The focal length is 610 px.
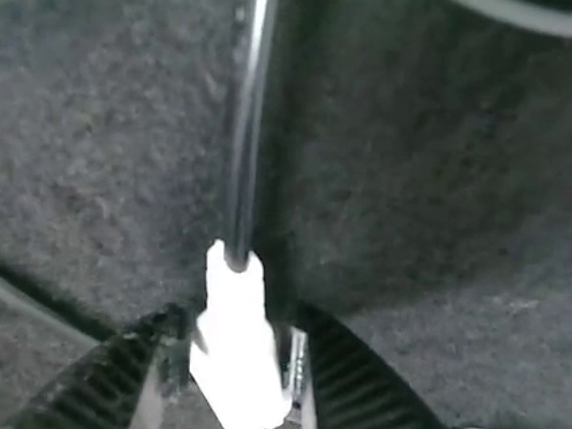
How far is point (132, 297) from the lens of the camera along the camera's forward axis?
120 millimetres

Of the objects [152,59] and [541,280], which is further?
[541,280]

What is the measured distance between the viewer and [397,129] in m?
0.10

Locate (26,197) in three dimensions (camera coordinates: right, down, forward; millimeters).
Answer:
(-44, -3, 102)

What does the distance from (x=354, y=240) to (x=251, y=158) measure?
0.03 meters

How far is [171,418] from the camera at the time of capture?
15.1 cm

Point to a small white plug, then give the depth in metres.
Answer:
(236, 365), 0.119 metres

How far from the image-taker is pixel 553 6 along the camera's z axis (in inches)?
3.44

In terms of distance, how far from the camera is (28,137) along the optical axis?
94 millimetres

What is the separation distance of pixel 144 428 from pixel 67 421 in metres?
0.01

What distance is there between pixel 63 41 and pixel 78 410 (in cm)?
5.6

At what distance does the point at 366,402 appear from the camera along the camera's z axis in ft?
0.32

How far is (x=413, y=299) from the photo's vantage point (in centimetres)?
12.6

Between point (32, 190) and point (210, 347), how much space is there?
4.5 cm

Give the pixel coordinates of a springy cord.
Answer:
(248, 127)

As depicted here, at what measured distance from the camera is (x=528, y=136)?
0.10 m

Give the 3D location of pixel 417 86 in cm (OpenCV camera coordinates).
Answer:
(1.9, -1.9, 9.4)

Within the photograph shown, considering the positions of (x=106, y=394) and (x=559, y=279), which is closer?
(x=106, y=394)
